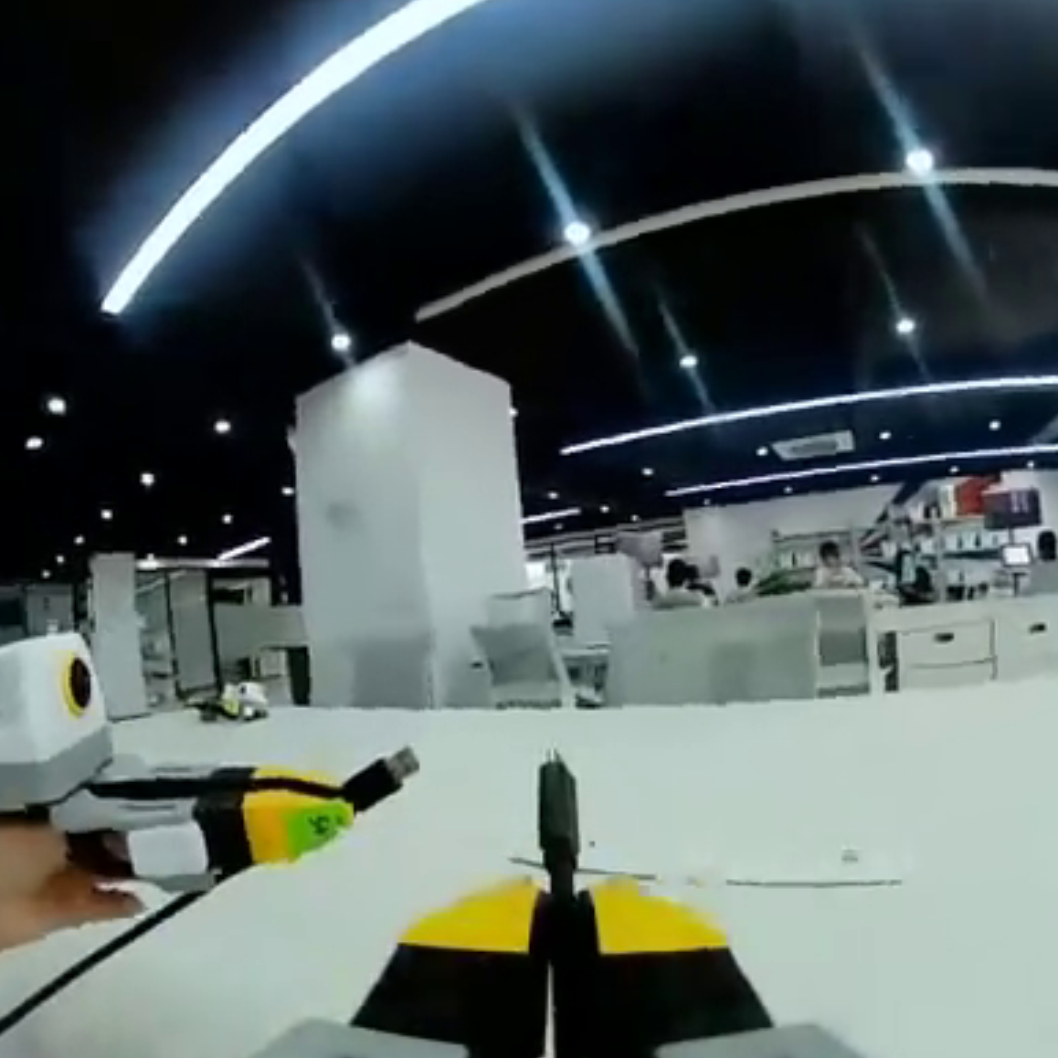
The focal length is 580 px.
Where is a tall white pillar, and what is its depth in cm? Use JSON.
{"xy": [407, 470], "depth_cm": 298.9}
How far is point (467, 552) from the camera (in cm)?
332.5
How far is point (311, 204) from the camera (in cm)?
205.6
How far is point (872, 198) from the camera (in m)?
2.228
